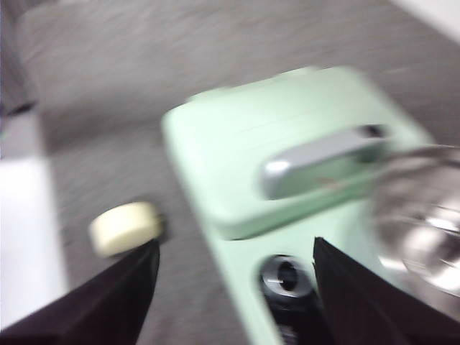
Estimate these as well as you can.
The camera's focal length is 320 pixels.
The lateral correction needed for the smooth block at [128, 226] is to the left.
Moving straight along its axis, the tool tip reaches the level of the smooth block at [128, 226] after 189 mm.
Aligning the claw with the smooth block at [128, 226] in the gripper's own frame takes 112 mm to the left and 102 mm down.
